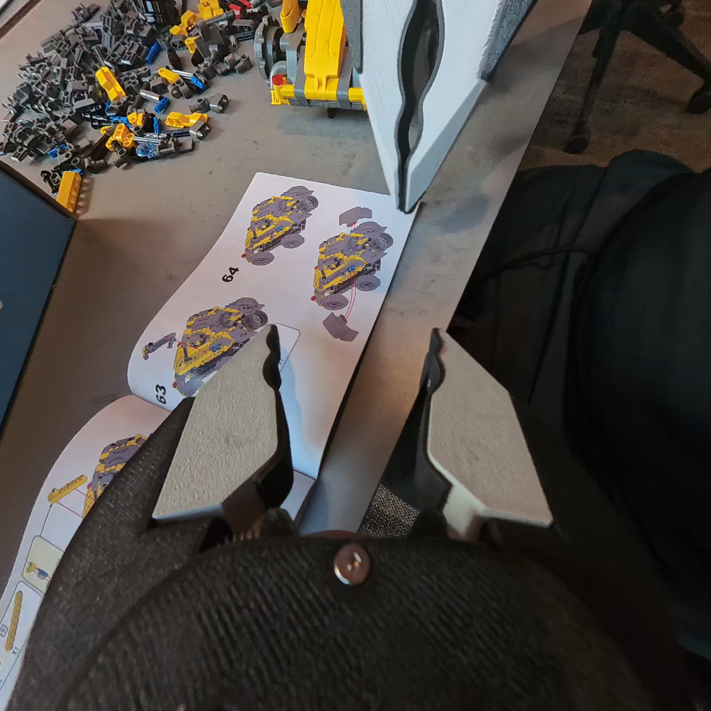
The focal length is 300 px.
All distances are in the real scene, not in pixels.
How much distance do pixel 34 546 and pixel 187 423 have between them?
15.7 cm

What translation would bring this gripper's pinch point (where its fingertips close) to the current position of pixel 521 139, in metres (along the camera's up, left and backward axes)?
(0.130, -0.112, -0.049)

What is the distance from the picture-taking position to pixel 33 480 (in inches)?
6.94

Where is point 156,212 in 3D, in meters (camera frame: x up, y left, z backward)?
(0.109, 0.152, -0.228)

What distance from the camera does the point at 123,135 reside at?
0.249 metres

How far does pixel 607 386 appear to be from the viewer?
202mm

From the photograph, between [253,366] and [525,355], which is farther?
[525,355]

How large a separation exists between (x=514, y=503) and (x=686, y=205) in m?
0.261

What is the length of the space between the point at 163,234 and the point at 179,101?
141mm

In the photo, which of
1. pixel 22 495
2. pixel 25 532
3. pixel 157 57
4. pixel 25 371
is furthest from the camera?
pixel 157 57

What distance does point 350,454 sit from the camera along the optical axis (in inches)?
6.19

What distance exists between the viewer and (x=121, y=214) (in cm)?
23.2

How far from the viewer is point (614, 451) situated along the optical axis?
7.85 inches

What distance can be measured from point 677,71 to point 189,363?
173.9 centimetres

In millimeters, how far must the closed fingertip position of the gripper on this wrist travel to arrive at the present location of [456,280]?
72

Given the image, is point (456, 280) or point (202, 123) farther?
point (202, 123)

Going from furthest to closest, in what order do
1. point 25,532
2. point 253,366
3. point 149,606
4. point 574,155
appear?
1. point 574,155
2. point 25,532
3. point 253,366
4. point 149,606

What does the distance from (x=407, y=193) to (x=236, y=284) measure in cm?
11.9

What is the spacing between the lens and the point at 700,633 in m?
0.215

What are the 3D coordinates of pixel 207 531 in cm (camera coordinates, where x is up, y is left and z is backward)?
(-3.4, 2.9, -5.8)

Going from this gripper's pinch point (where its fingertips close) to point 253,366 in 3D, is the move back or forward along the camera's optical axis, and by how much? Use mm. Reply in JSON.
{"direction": "back", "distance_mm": 49}

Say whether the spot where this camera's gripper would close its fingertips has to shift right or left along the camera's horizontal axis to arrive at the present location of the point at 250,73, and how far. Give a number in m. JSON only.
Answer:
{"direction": "left", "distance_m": 0.091}

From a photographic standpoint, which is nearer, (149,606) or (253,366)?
(149,606)

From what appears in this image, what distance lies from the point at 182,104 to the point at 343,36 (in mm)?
160

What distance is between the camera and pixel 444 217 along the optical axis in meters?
0.192

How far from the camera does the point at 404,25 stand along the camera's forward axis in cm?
12.7

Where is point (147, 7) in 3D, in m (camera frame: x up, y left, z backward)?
(0.319, 0.191, -0.274)
